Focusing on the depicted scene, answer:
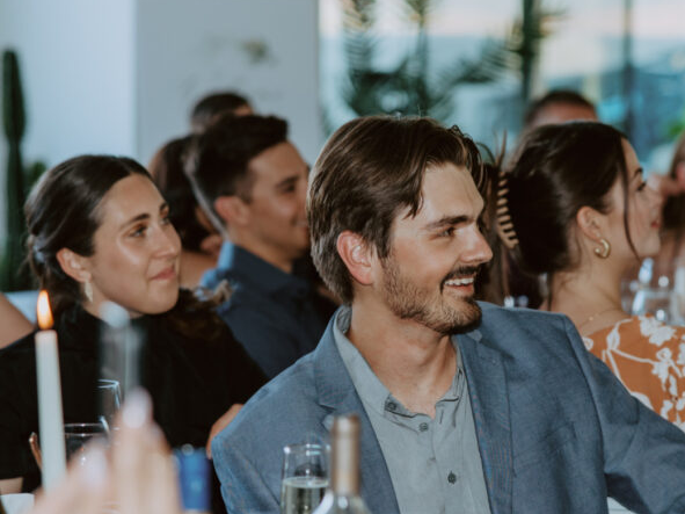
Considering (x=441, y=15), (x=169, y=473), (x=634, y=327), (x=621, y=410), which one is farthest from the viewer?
(x=441, y=15)

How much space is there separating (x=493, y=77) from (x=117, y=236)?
5.16 metres

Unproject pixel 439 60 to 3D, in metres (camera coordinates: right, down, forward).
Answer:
(0.64, -1.29, 8.82)

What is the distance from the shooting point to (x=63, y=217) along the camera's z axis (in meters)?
3.14

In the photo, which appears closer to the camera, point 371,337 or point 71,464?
point 71,464

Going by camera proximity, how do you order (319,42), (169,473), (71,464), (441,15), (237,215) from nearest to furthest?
(169,473), (71,464), (237,215), (319,42), (441,15)

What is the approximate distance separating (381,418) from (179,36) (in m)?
4.55

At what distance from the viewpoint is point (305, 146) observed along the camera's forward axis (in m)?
6.72

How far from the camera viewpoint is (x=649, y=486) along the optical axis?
7.16 feet

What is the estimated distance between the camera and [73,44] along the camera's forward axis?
6.82 m

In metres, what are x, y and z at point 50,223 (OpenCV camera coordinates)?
(-0.68, -0.08, 3.16)

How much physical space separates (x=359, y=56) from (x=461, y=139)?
5411mm

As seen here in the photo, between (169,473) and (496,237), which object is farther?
(496,237)

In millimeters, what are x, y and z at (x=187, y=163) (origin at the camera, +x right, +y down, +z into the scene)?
(-519, -313, 4507)

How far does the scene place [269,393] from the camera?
7.11 feet

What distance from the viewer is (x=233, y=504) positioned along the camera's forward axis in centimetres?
207

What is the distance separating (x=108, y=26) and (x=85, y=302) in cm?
376

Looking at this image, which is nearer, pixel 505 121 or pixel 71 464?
pixel 71 464

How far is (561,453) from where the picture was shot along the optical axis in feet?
7.20

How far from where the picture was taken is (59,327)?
10.2ft

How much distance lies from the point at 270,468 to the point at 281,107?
4746 millimetres

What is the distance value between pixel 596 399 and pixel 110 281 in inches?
52.5

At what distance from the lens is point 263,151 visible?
436 centimetres
